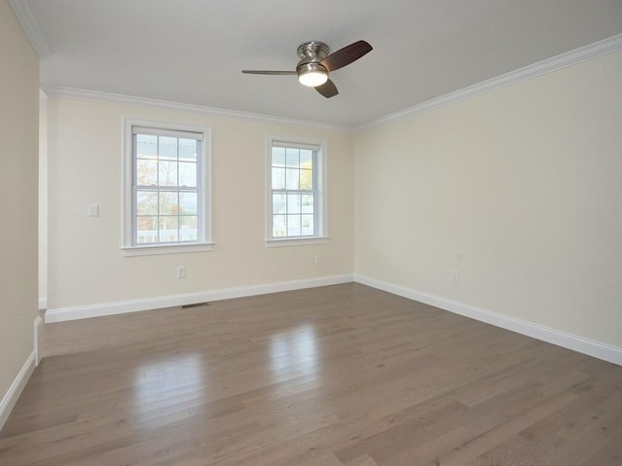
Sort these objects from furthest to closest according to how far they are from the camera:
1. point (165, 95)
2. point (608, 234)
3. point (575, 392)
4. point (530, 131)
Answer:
1. point (165, 95)
2. point (530, 131)
3. point (608, 234)
4. point (575, 392)

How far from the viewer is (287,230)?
200 inches

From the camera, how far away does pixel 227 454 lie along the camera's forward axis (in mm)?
1638

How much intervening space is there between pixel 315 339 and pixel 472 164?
2.49m

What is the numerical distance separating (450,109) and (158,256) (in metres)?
3.86

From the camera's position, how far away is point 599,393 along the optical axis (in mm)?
2189

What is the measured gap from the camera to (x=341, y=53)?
231cm

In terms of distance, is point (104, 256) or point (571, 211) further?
point (104, 256)

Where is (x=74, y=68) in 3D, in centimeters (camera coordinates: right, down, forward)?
(-217, -151, 307)

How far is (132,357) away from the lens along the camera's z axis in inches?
107

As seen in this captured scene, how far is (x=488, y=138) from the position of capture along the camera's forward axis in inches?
137

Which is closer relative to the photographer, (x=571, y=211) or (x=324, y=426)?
(x=324, y=426)

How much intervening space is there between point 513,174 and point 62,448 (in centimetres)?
394

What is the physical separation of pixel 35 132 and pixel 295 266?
3338mm

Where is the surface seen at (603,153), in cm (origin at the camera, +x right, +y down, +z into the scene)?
(231, -63, 266)

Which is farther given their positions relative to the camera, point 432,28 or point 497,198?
point 497,198

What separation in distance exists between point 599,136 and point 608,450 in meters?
2.25

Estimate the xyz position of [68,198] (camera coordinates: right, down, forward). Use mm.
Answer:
(-2617, -368, 3625)

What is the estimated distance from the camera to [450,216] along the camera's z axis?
3938 millimetres

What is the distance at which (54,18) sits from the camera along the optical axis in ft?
7.59

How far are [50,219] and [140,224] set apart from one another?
871 mm

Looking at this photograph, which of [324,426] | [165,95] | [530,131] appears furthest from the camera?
[165,95]

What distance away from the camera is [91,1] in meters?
2.13
